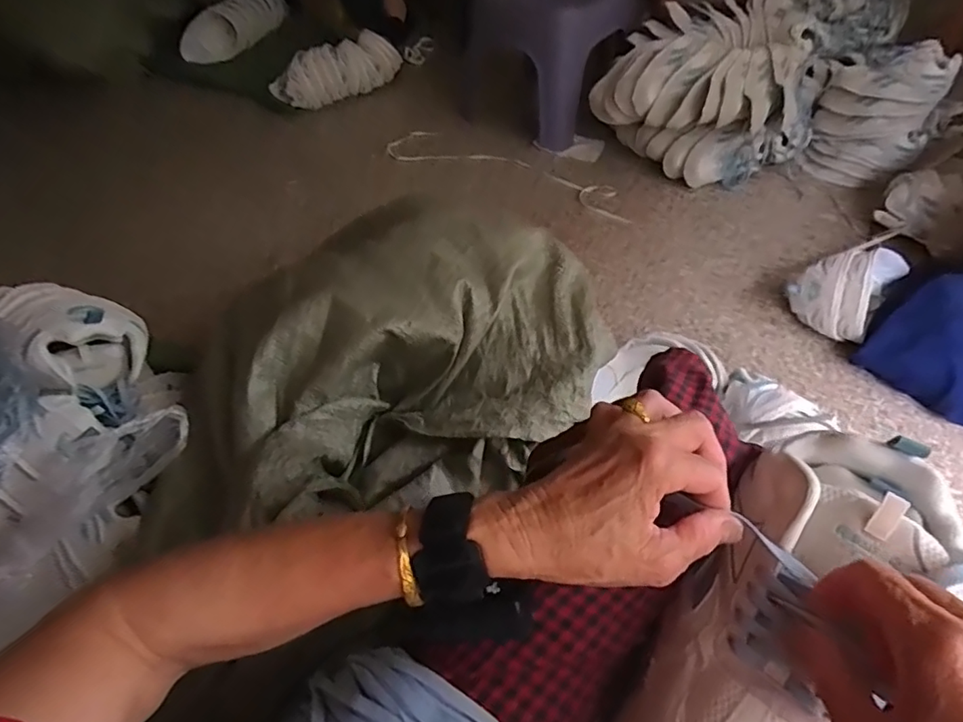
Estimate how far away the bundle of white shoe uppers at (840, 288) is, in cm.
102.4
